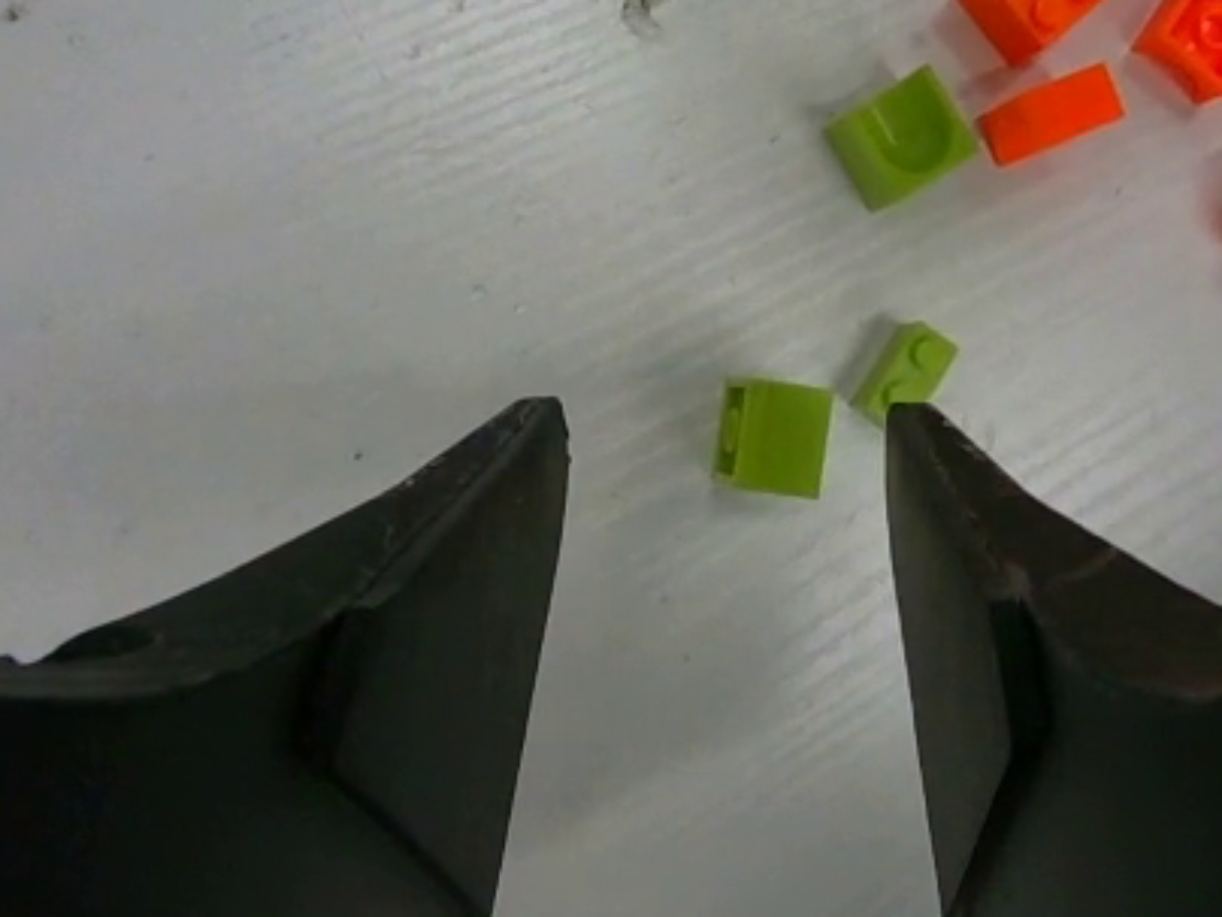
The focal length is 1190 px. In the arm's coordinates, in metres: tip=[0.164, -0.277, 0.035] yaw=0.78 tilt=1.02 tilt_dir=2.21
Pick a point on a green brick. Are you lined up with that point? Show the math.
Green brick: at (778, 440)
Spot straight below the gripper: (708, 428)
Gap right in the image ≈ 0.009 m
Gap up in the image ≈ -0.002 m
Image right, in the arm's axes = (cos(yaw), sin(yaw)) = (cos(0.78), sin(0.78)) = (0.711, 0.703)
Image up, in the arm's axes = (-sin(yaw), cos(yaw)) = (-0.703, 0.711)
Move = gap right · image right + gap up · image up = 0.009 · (0.711, 0.703) + (-0.002) · (-0.703, 0.711) = (0.008, 0.005) m
Goal = tip + move = (0.164, -0.277) + (0.008, 0.005) = (0.172, -0.272) m
Length of the move = √(0.008² + 0.005²) = 0.009 m
Lined up (within 0.02 m)? 0.009 < 0.02, so yes
